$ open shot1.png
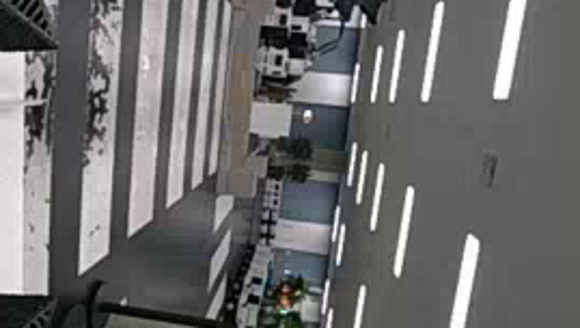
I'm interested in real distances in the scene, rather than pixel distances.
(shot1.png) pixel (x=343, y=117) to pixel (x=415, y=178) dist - 797 cm.
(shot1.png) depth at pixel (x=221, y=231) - 756 cm.
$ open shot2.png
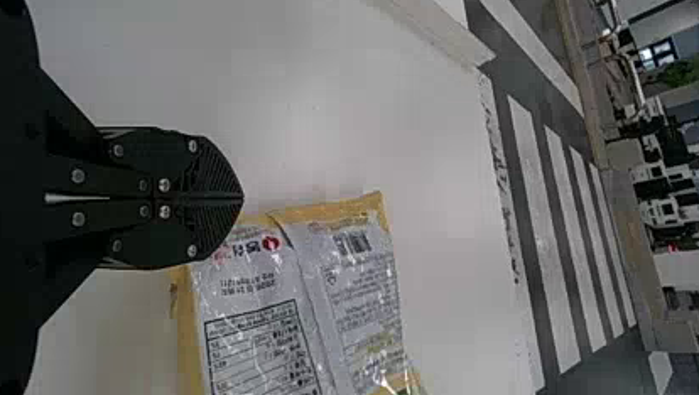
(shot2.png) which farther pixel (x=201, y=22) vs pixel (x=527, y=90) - Pixel (x=527, y=90).
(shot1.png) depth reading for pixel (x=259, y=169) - 834 cm.
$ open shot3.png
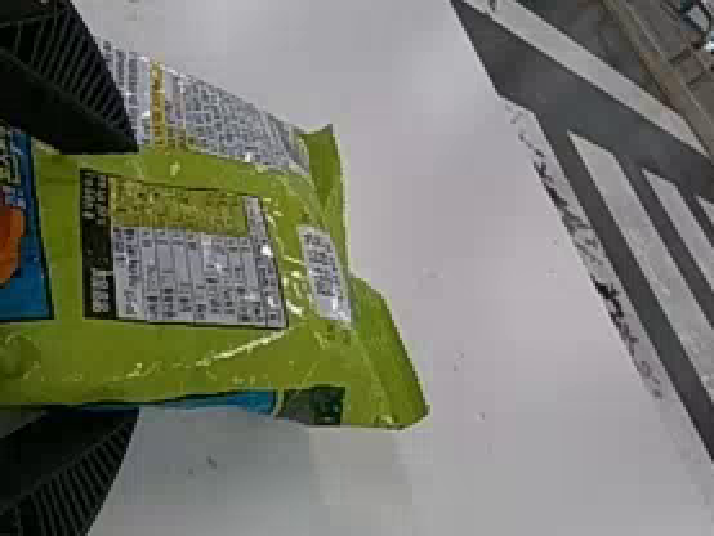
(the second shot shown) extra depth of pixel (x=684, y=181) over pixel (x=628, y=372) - 338 cm.
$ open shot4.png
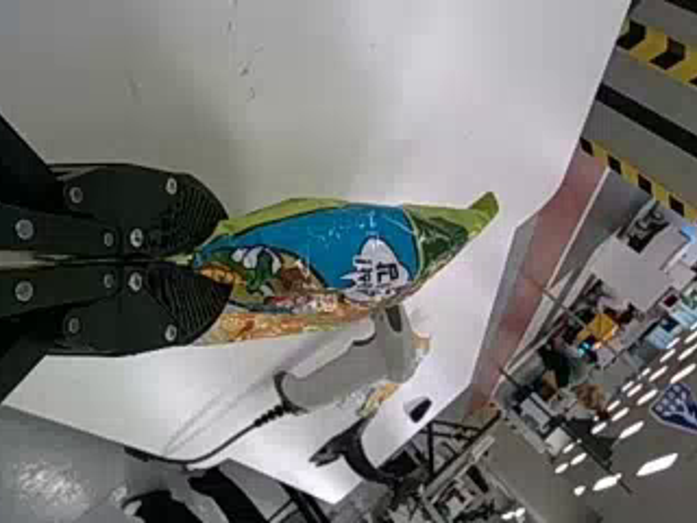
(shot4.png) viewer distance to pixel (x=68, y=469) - 158 cm.
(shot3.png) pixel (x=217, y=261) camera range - 19 cm.
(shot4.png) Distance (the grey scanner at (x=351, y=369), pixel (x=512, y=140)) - 33 cm.
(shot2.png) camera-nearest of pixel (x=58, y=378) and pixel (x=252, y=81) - Pixel (x=58, y=378).
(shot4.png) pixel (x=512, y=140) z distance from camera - 49 cm.
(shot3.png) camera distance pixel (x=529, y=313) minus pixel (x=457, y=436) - 11 cm.
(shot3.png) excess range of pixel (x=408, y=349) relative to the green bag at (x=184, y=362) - 14 cm.
